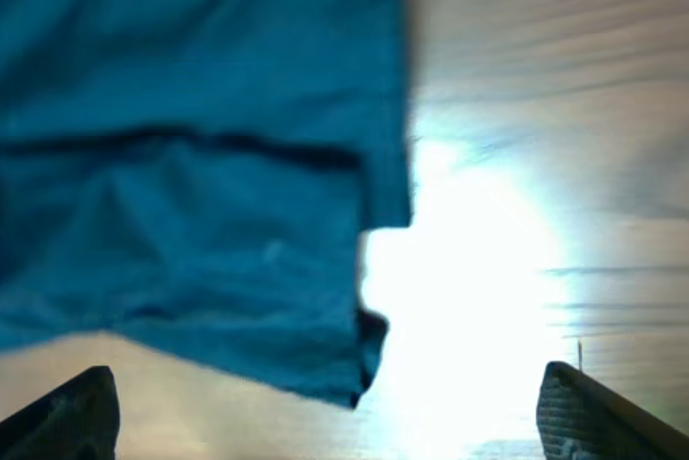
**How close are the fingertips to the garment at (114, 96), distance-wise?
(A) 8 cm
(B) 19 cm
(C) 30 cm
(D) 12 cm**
B

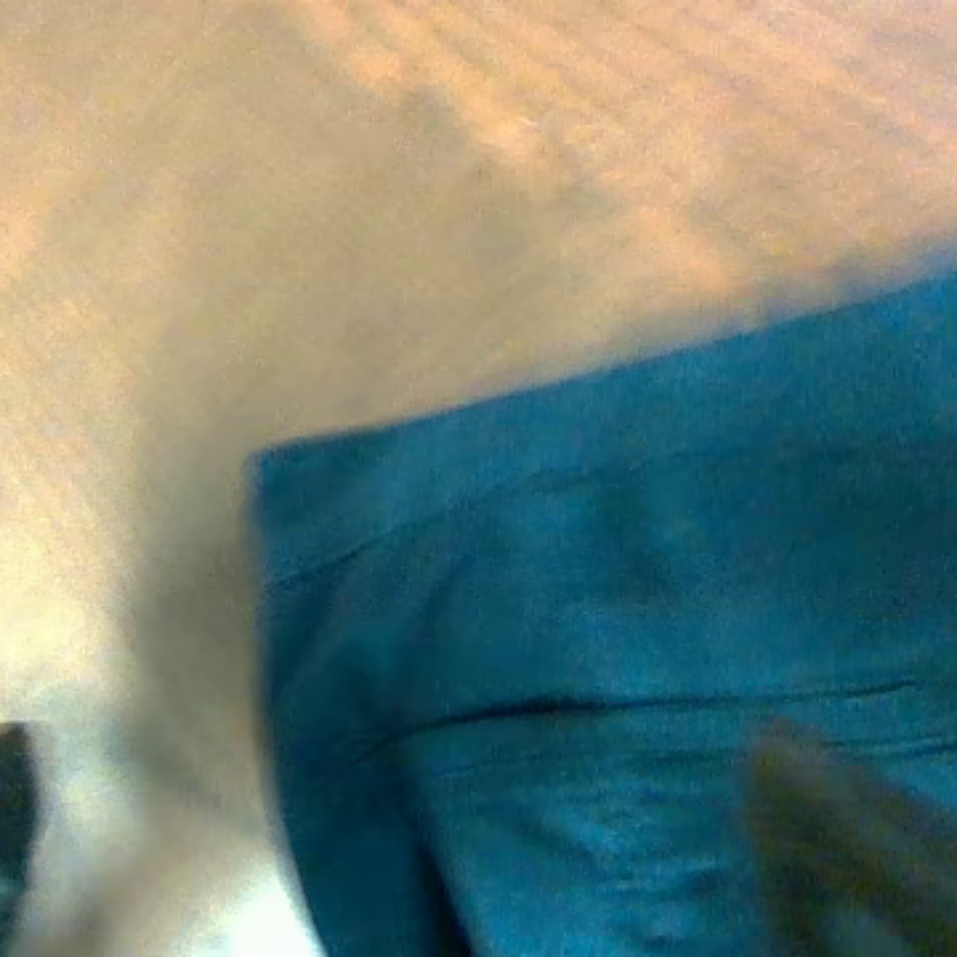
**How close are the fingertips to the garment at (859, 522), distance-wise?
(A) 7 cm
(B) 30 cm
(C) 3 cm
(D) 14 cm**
D

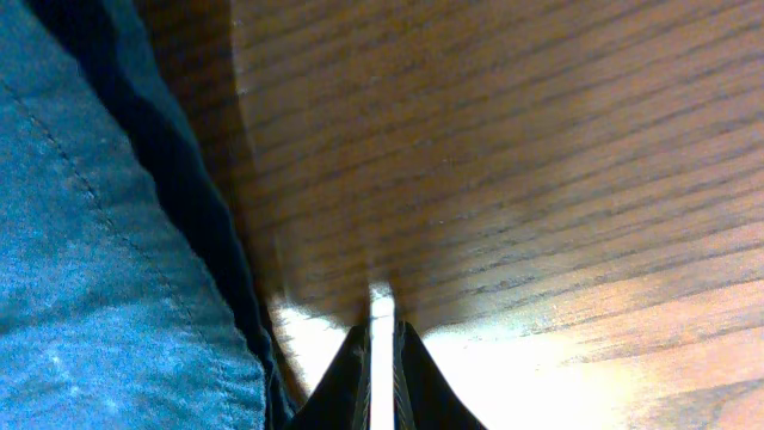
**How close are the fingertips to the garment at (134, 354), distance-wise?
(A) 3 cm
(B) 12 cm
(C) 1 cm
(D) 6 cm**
D

